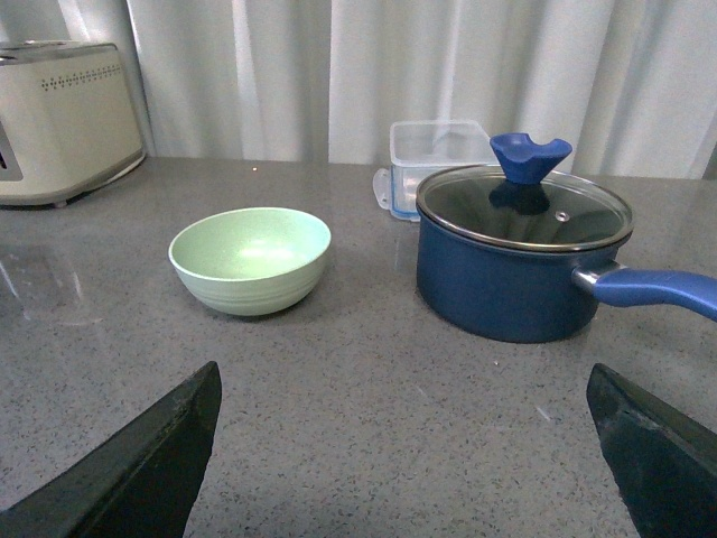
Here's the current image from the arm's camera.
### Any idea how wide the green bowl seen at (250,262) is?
about 115 mm

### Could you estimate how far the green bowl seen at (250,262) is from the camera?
about 434 mm

